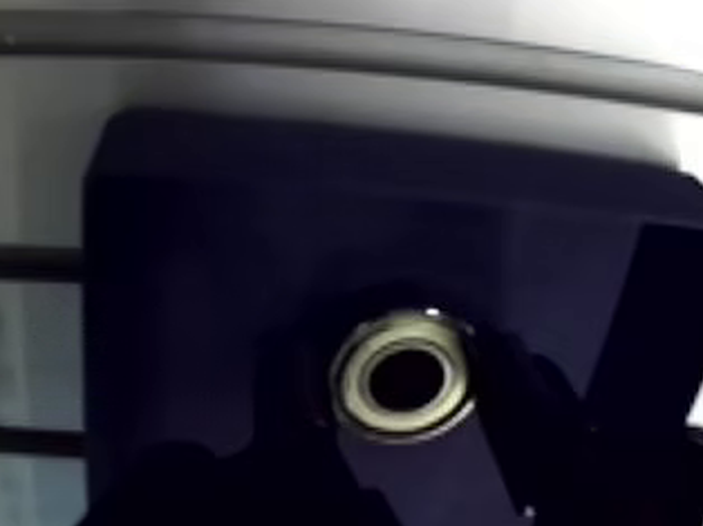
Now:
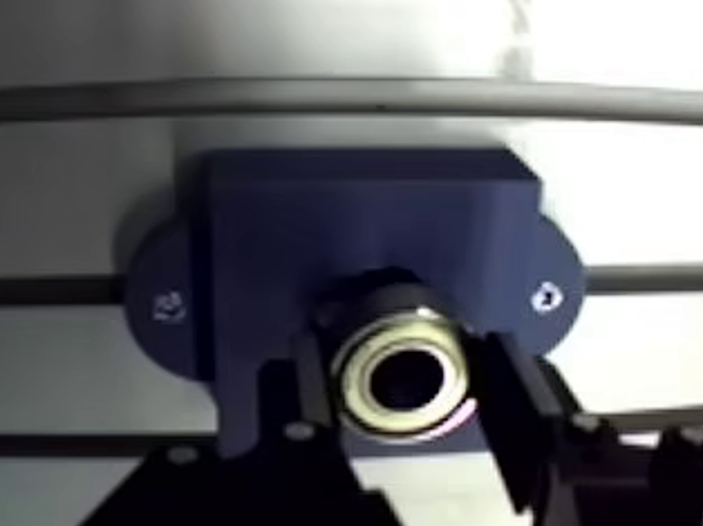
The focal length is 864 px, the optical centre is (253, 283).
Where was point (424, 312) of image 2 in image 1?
moved
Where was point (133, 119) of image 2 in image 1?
out of view
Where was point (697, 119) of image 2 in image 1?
out of view
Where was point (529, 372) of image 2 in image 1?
on the gripper
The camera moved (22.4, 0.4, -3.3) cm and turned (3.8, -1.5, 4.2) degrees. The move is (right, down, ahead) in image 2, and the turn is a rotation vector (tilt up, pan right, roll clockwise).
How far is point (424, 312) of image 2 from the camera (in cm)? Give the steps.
Match in image 1: it moved, so can't triangulate
Depth: about 17.5 cm
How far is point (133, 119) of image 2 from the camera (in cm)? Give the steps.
Match in image 1: out of view, so can't triangulate
Depth: about 20.1 cm
